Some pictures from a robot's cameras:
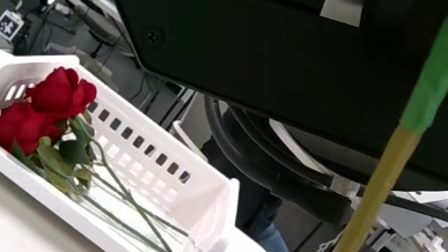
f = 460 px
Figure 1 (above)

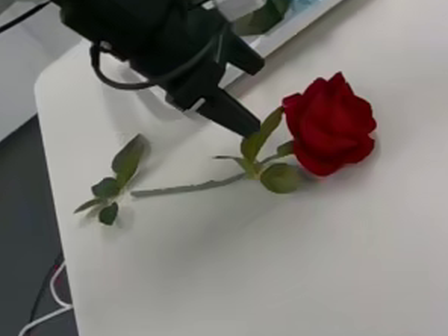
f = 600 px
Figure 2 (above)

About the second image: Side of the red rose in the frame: right.
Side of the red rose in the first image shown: left.
